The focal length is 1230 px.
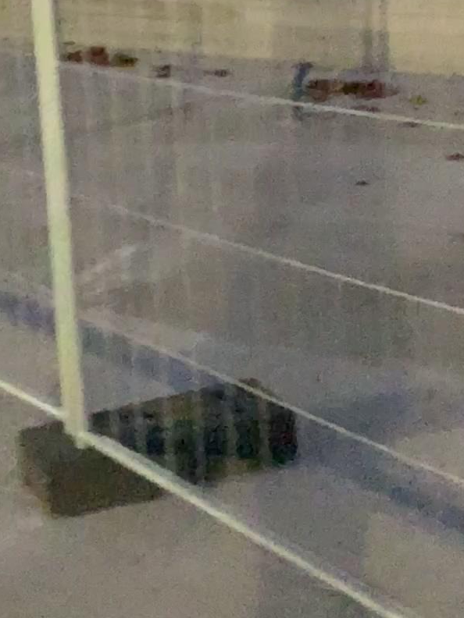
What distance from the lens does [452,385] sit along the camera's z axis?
11.5ft

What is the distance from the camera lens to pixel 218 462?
106 inches

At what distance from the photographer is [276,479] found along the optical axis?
258 centimetres

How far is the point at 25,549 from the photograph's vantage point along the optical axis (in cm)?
278

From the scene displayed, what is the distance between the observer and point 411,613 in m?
2.47

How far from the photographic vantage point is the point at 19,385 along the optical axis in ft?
11.6
